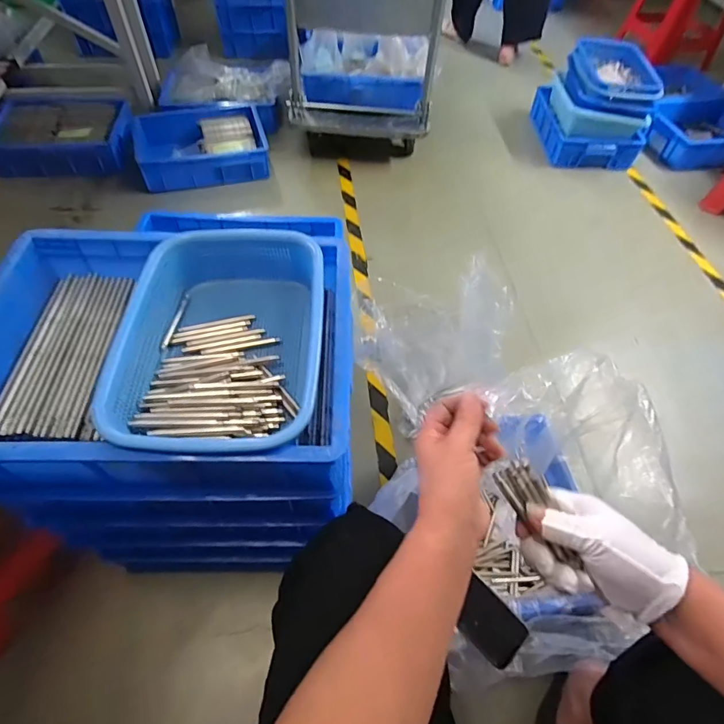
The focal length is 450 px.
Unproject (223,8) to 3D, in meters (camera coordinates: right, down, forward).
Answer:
(-0.552, -1.414, 1.798)

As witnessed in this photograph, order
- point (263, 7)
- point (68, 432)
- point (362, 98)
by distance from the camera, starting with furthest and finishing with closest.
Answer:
point (263, 7) → point (362, 98) → point (68, 432)

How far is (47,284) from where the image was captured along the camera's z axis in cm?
59.1

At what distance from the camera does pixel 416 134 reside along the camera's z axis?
142.9 centimetres

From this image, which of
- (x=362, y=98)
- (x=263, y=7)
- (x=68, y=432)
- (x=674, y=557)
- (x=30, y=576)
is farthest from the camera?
(x=263, y=7)

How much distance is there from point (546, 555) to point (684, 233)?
1425 millimetres

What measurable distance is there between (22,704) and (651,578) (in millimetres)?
876

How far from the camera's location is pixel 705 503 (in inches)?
40.65

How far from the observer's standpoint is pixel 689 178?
4.869ft

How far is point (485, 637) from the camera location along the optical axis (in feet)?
2.169

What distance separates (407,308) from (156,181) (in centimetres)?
89.3

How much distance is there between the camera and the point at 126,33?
1425 mm

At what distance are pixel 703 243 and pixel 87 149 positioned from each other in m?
1.926

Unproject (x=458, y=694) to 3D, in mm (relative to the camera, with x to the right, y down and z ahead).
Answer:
(142, 490, 662)

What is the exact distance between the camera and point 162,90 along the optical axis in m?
1.637

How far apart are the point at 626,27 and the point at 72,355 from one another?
2695 mm

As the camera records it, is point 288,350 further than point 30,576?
No

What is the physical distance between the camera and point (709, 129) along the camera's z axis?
5.691ft

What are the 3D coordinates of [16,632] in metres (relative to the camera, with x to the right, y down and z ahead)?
(-0.534, 0.419, 0.695)

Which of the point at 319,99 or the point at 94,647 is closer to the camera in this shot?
the point at 94,647

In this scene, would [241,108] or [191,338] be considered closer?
[191,338]

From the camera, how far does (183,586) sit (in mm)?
818

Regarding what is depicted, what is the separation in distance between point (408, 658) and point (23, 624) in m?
0.713
